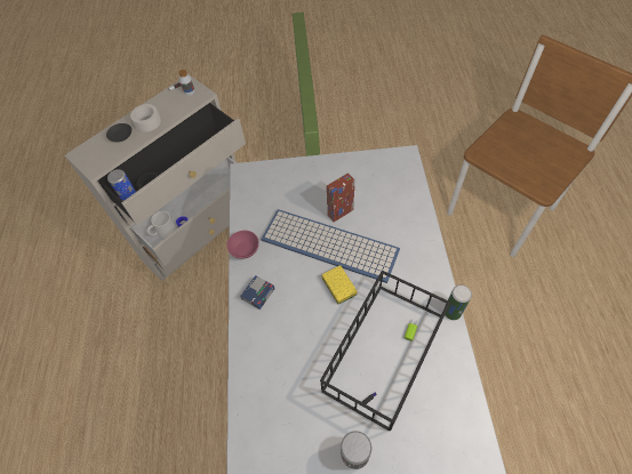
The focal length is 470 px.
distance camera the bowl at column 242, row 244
1.56 m
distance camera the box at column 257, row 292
1.44 m
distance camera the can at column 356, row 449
1.12 m
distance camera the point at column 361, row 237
1.55 m
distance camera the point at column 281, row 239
1.55 m
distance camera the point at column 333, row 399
1.29 m
